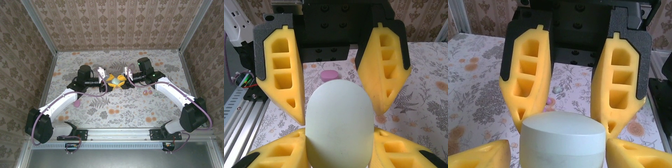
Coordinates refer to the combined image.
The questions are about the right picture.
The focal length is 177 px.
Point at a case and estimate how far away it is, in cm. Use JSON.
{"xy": [562, 154], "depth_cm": 6.5}
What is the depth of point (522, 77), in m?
0.10
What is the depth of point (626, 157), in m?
0.07
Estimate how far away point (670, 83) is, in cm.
42.8
